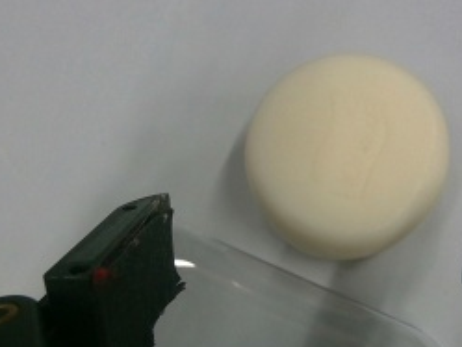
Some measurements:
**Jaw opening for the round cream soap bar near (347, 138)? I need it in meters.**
0.062 m.

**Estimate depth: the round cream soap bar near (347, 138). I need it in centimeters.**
12.3 cm.

